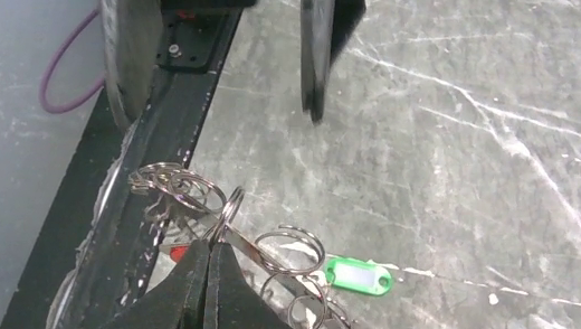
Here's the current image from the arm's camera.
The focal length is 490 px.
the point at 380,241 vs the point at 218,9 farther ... point at 380,241
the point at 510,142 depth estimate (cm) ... 40
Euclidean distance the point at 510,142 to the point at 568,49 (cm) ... 10
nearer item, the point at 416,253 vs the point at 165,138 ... point at 416,253
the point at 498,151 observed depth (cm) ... 40
